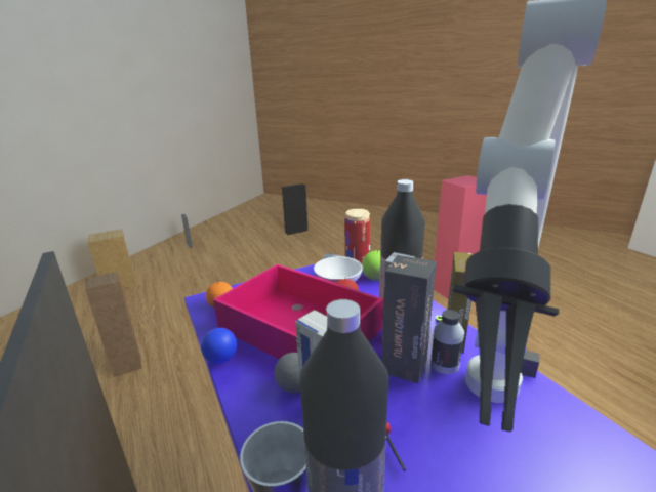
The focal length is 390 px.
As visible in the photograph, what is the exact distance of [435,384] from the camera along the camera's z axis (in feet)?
2.24

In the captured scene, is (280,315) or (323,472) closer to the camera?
(323,472)

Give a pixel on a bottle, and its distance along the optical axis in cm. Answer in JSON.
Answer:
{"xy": [447, 343], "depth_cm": 67.9}

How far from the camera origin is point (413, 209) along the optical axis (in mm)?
750

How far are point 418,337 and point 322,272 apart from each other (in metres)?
0.44

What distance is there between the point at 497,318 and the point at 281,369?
398 millimetres

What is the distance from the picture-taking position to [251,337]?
0.79 meters

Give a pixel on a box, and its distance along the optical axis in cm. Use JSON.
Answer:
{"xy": [407, 316], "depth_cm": 64.1}

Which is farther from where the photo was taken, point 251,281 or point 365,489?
point 251,281

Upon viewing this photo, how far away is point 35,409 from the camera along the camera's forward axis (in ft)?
1.70

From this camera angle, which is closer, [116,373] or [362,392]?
[362,392]

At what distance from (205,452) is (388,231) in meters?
1.34

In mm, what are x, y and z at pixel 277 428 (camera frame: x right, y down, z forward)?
(-69, 248, 524)

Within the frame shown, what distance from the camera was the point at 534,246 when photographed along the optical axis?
14.99 inches

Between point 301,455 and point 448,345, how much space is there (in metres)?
0.31

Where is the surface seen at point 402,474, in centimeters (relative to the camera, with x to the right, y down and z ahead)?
(10.2, 31.4, 53.2)

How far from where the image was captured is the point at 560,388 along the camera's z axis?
2.183ft

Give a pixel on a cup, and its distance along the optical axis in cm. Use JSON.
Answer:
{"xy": [275, 458], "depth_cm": 53.3}

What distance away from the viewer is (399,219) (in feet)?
2.45

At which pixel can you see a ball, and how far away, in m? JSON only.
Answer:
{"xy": [218, 345], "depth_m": 0.715}

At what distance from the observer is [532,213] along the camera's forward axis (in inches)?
15.53
